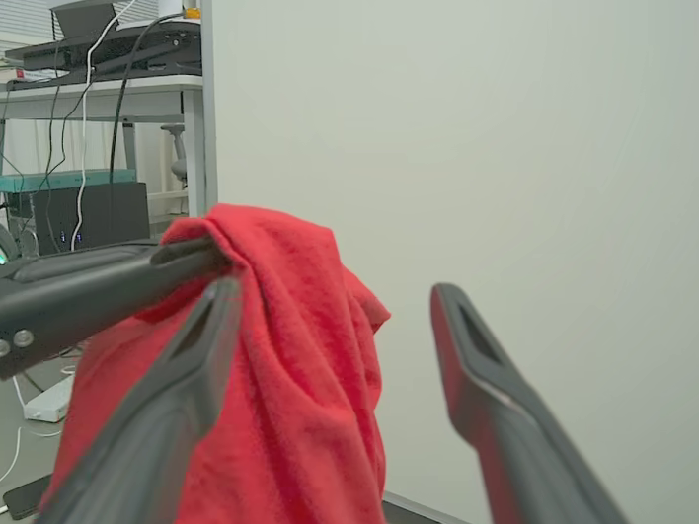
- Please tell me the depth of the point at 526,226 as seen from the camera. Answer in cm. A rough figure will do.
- 62 cm
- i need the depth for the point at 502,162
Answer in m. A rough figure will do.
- 0.62 m
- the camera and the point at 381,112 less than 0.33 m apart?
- No
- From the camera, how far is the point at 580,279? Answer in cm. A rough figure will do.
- 60 cm
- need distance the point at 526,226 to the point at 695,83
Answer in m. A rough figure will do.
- 0.23 m
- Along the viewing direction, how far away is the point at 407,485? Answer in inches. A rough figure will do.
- 31 in
